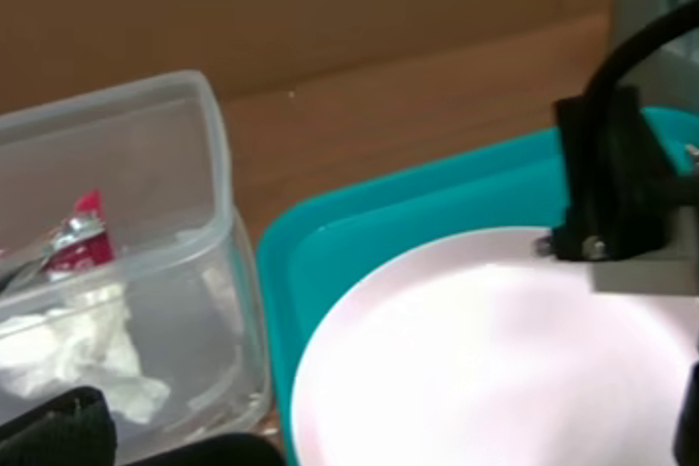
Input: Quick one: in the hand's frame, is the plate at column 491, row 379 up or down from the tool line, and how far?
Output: Down by 0.131 metres.
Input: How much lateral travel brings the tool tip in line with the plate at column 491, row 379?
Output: Right by 0.030 metres.
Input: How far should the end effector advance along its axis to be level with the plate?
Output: Roughly 0.155 metres.
